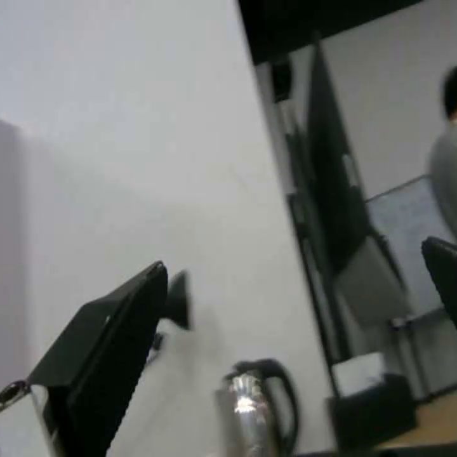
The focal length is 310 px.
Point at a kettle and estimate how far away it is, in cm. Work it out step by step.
Position in the image: (251, 419)
Edges: (219, 414), (297, 405)
Size in pixels = √((297 − 219)² + (414 − 405)²) = 79 px
Physical size ≈ 20.0 cm
Distance from the camera = focal length × physical size ÷ size in pixels = 310 × 20.0 ÷ 79 = 78.5 cm
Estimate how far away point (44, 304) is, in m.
0.937
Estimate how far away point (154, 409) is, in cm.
87.7
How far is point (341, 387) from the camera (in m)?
0.812
